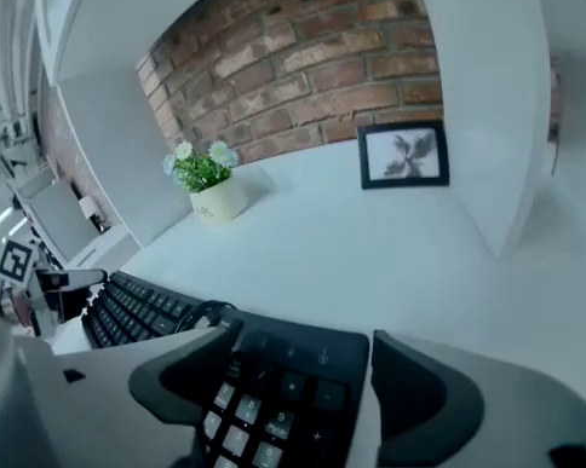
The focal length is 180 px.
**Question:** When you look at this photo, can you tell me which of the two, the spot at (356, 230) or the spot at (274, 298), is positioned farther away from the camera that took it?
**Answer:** spot at (356, 230)

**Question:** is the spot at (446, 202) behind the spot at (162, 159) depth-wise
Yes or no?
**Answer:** No.

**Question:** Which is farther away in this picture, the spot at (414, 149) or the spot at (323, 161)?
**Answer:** spot at (323, 161)

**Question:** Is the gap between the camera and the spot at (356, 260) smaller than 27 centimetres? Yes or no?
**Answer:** Yes.

